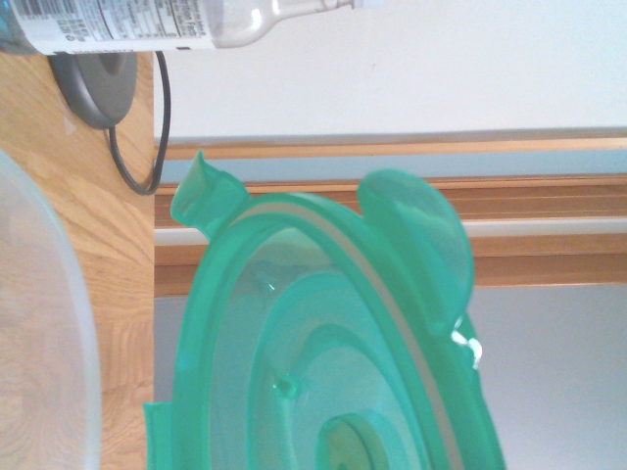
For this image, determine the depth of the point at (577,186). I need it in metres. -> Depth: 2.159 m.
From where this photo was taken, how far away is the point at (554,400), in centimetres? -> Approximately 232.4 cm.
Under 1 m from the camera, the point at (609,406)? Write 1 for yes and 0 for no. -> 0
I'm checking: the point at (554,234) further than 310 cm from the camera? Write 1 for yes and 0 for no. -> 0
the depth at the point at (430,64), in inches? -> I'd estimate 32.9 in.
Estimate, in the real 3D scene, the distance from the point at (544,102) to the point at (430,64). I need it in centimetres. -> The distance is about 22.7 cm.
